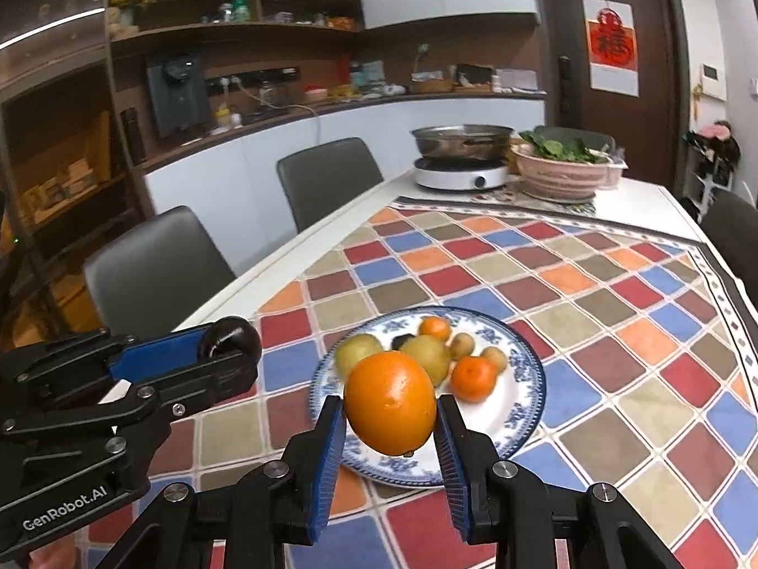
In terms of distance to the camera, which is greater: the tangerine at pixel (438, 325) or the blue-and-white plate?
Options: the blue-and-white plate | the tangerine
the tangerine
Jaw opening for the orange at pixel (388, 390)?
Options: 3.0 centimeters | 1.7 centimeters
3.0 centimeters
